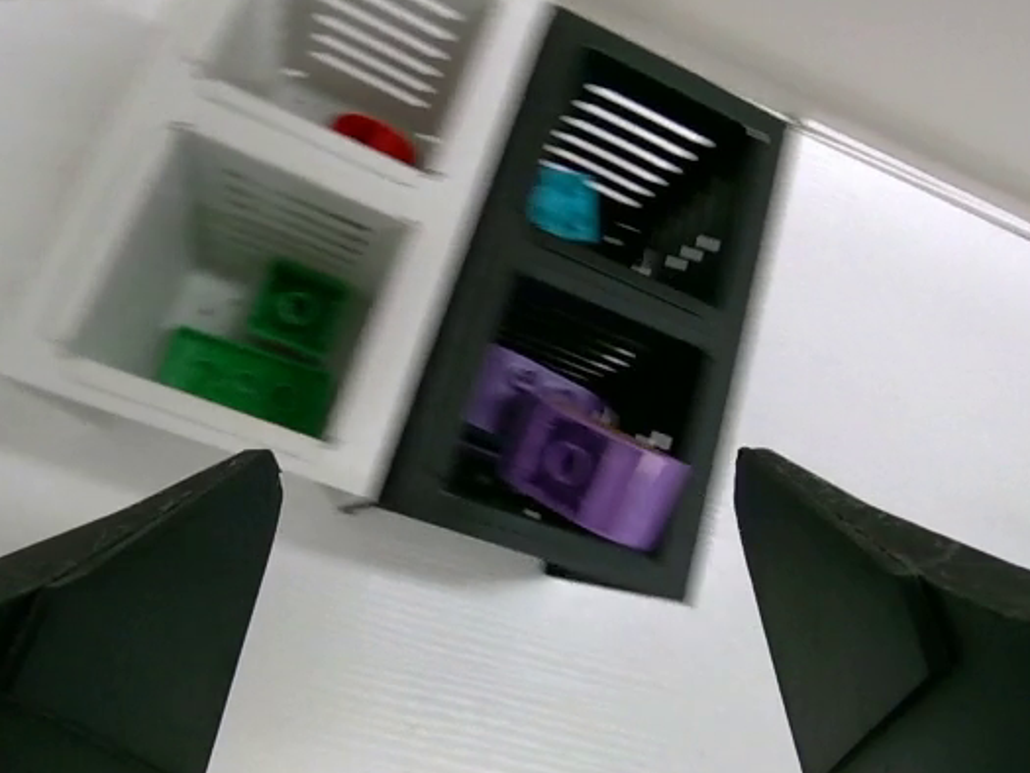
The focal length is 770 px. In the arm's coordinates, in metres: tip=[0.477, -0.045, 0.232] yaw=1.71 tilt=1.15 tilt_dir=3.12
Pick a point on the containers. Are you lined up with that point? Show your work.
Containers: pixel (730, 322)
Spot straight below the gripper: (415, 498)
Gap right in the image ≈ 0.111 m
Gap up in the image ≈ 0.064 m
Image right, in the arm's axes = (cos(yaw), sin(yaw)) = (cos(1.71), sin(1.71)) = (-0.139, 0.990)
Image up, in the arm's axes = (-sin(yaw), cos(yaw)) = (-0.990, -0.139)
Move = gap right * image right + gap up * image up = 0.111 * (-0.139, 0.990) + 0.064 * (-0.990, -0.139) = (-0.079, 0.101) m
New position = tip + move = (0.477, -0.045) + (-0.079, 0.101) = (0.398, 0.056) m
Distance to move = sqrt((-0.079)^2 + 0.101^2) = 0.128 m
Lined up (within 0.02 m)? 0.128 >= 0.02, so no
